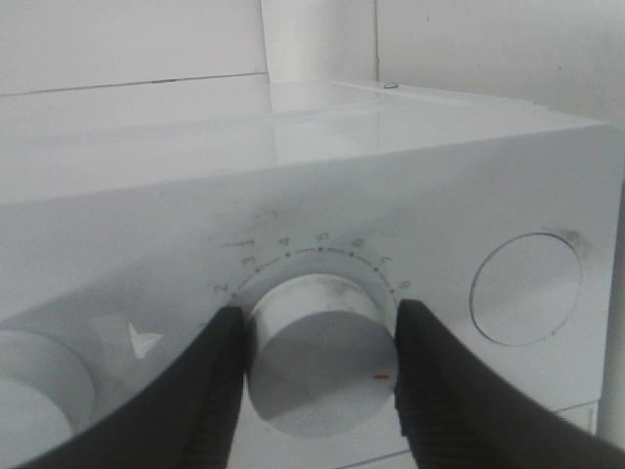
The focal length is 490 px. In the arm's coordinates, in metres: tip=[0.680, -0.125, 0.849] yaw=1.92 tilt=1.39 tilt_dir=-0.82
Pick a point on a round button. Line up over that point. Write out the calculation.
Round button: pixel (528, 289)
Going straight down, the gripper lands at: (313, 344)
Offset right in the image ≈ -0.008 m (measured parallel to the ground, though from here the point appears right of the landing spot)
Offset up in the image ≈ -0.004 m
Image right, in the arm's axes = (cos(yaw), sin(yaw)) = (cos(1.92), sin(1.92)) = (-0.342, 0.940)
Image up, in the arm's axes = (-sin(yaw), cos(yaw)) = (-0.940, -0.342)
Move = offset right * image right + offset up * image up = -0.008 * (-0.342, 0.940) + (-0.004) * (-0.940, -0.342) = (0.006, -0.006) m
New position = tip + move = (0.680, -0.125) + (0.006, -0.006) = (0.686, -0.131) m
Length of the move = sqrt(0.006^2 + (-0.006)^2) = 0.008 m
Lined up already (within 0.02 m)? 0.008 < 0.02, so yes
